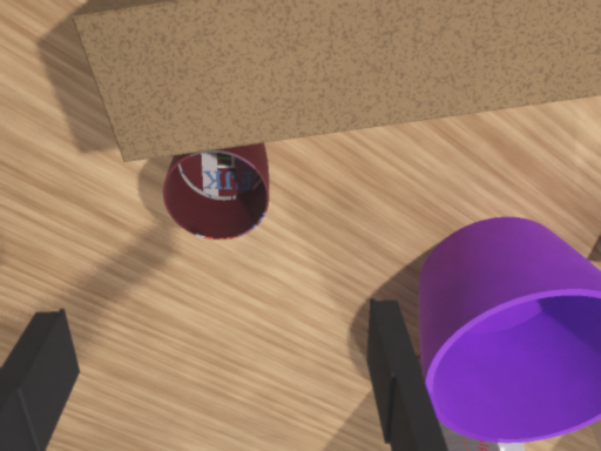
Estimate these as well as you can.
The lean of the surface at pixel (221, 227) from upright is 0 degrees.
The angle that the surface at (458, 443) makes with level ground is 90 degrees.
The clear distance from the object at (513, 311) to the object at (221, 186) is 4.1 inches.
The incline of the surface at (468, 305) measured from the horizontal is 84 degrees.
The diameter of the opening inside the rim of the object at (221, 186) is 1.9 inches.
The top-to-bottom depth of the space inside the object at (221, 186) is 1.5 inches.
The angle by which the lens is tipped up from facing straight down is 35 degrees.
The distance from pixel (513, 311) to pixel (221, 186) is 8.2 inches.
